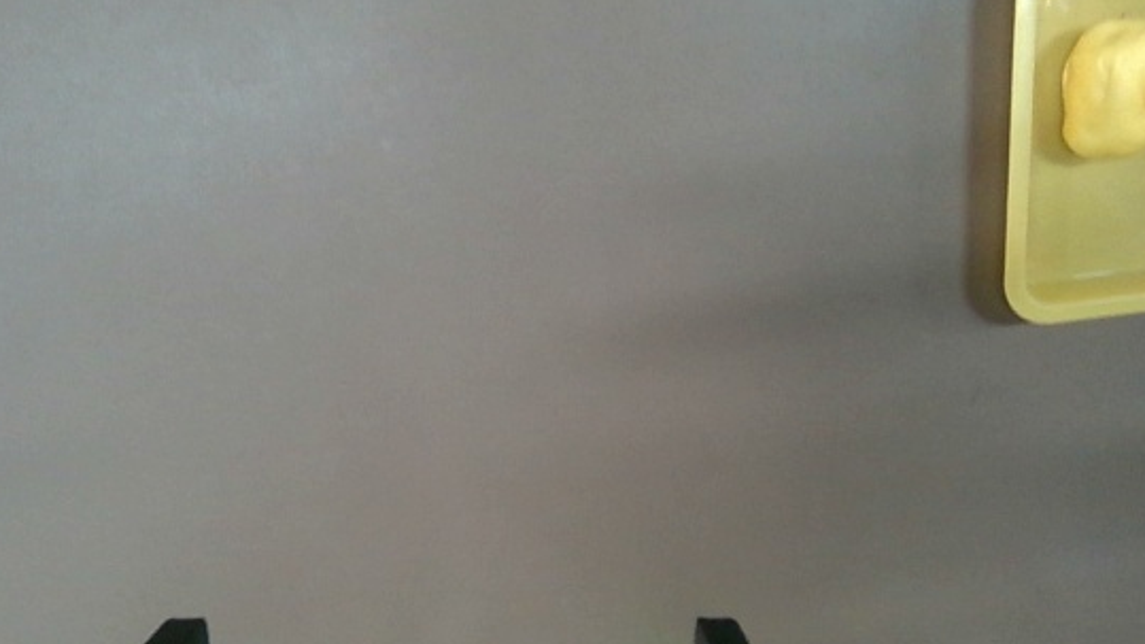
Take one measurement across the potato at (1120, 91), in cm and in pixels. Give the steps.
True size ≈ 8.9 cm
Edges: (1120, 20), (1120, 156)
Size in pixels = 156 - 20 = 136 px
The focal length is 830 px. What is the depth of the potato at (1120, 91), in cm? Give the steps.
Depth = focal length · true size / size in pixels = 830 · 8.9 / 136 = 54.3 cm
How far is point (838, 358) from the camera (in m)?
0.630
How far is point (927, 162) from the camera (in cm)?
58.9
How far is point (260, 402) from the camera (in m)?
0.648
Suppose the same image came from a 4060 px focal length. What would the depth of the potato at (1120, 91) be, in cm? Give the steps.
Depth = focal length · true size / size in pixels = 4060 · 8.9 / 136 = 265.7 cm
